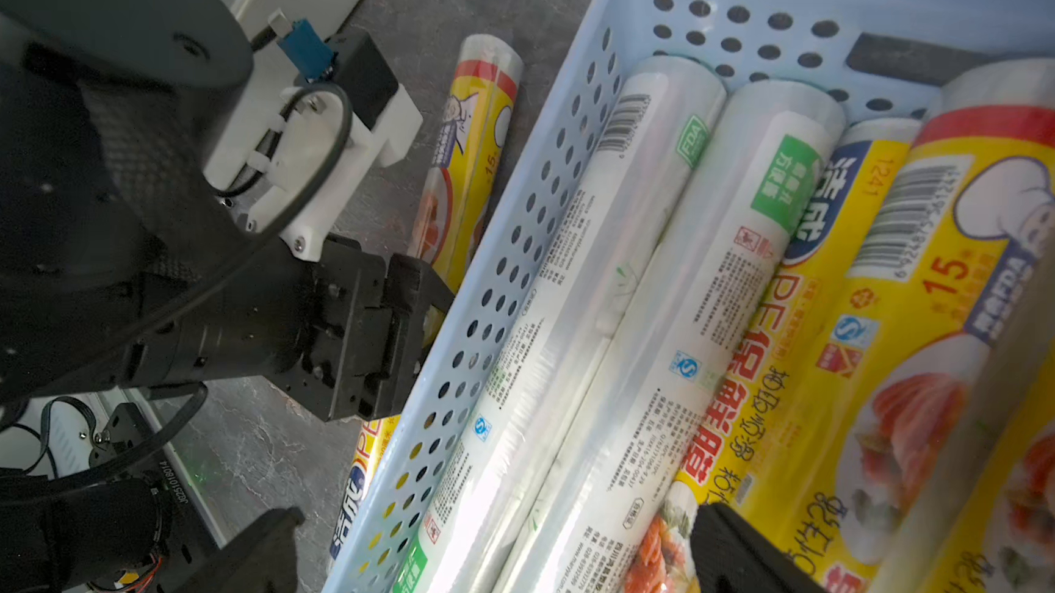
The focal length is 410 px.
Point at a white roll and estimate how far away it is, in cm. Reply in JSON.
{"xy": [669, 105], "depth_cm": 18.7}
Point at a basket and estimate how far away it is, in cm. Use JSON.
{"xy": [783, 16], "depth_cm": 15.5}
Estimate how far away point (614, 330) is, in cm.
19.2
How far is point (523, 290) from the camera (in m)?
0.209
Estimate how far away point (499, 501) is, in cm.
19.4
